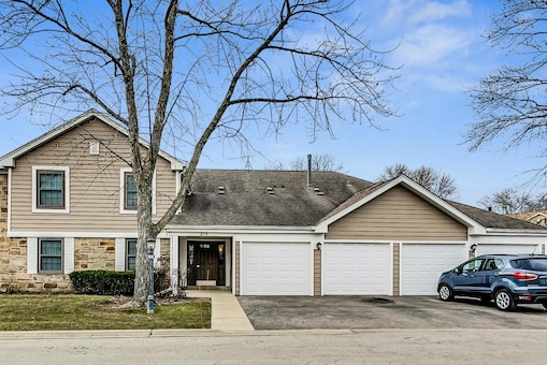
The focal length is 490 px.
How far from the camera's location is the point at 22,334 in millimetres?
10074

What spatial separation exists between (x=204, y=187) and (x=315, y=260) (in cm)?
644

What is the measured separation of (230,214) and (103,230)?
490 centimetres

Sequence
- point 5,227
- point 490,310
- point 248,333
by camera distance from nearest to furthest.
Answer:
point 248,333 → point 490,310 → point 5,227

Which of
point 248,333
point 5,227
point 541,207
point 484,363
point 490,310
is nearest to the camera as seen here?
point 484,363

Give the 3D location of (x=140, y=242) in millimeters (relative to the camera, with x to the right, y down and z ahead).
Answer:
(-3838, 1719, 14159)

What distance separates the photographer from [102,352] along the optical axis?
858 cm

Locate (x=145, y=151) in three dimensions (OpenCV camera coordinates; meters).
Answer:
(-5.04, -1.20, 19.38)

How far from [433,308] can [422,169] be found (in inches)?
1768

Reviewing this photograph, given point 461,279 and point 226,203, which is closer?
point 461,279

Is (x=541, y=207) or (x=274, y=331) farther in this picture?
(x=541, y=207)

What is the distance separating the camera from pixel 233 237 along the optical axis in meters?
17.9

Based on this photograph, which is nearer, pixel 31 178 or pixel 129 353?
pixel 129 353

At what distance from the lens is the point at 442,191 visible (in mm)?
58339

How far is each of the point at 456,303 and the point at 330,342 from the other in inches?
317

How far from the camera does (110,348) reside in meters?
8.94

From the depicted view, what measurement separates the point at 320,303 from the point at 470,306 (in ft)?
14.9

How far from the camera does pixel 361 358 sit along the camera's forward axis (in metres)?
8.29

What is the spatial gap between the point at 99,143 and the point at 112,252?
427cm

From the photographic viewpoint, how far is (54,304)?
14.3 m

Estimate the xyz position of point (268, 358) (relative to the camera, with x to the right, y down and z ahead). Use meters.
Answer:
(-0.09, 2.93, 8.23)

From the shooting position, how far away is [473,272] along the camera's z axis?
15.6m

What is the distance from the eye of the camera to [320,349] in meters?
8.94
